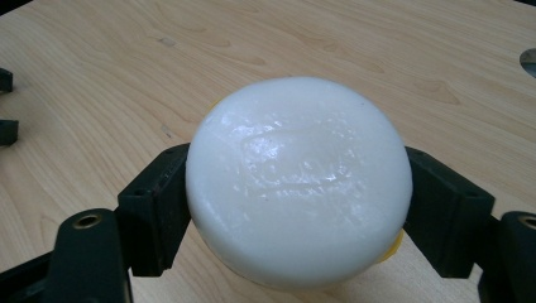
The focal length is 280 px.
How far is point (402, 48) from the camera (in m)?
0.270
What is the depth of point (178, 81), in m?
0.268
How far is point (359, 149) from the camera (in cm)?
7.7
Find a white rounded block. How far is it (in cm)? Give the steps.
Pixel: (298, 173)
Opposite edges: (187, 193), (410, 172)
Size in the image = √((410 - 187)² + (193 - 172)²) = 224 px
Actual size ≈ 6.3 cm
Distance from the camera = focal length × actual size / size in the image = 280 × 6.3 / 224 = 7.9 cm
